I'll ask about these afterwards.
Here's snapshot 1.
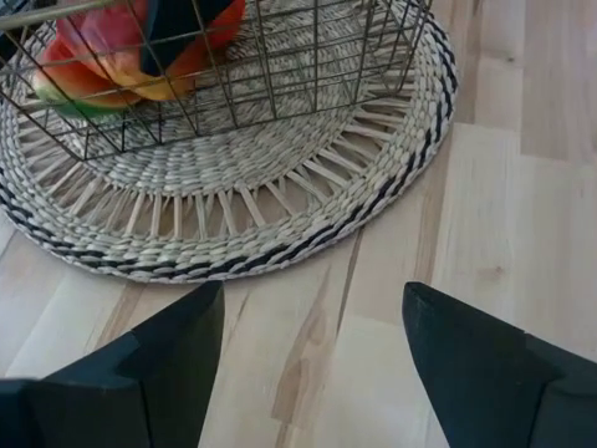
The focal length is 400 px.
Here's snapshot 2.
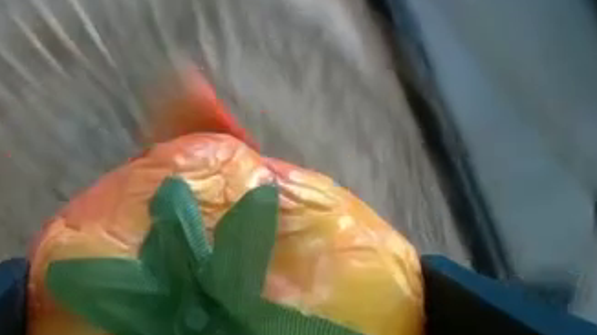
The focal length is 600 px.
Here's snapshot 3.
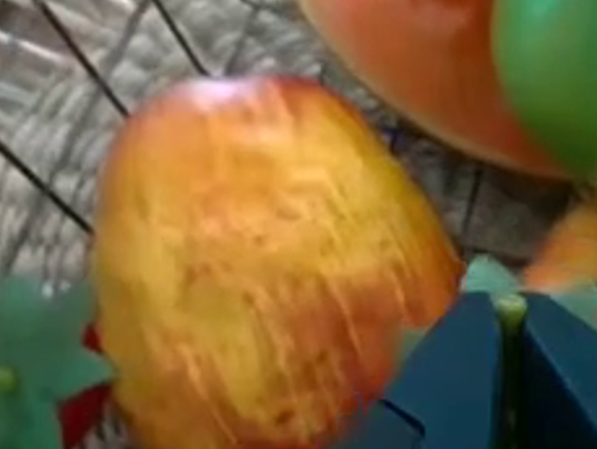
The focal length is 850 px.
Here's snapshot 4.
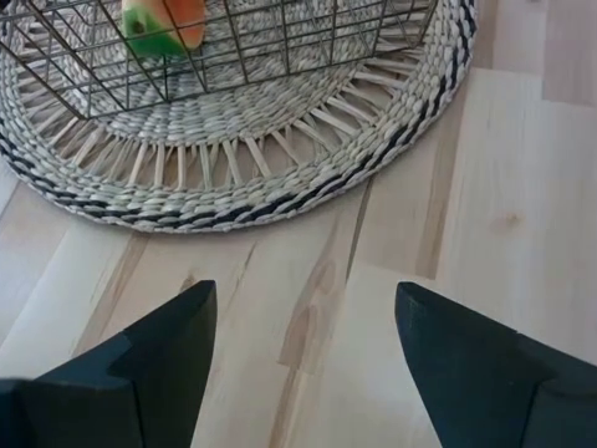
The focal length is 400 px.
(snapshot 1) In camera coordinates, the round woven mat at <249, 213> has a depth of 0.265 m.
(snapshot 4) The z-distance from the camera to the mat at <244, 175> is 0.254 m.
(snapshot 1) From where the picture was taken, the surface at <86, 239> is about 0.258 m away.
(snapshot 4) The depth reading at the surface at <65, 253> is 0.243 m.
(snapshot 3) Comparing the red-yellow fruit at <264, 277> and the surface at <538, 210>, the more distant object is the surface at <538, 210>.
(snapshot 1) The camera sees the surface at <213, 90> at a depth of 0.321 m.
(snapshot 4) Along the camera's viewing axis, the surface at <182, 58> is 0.298 m out.
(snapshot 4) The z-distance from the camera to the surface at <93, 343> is 0.218 m.
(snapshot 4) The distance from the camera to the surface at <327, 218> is 0.241 m.
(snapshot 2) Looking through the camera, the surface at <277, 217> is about 0.094 m away.
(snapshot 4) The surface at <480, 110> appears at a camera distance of 0.267 m.
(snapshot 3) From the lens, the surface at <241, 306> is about 0.141 m away.
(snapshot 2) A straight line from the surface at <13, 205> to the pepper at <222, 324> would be 0.199 m long.
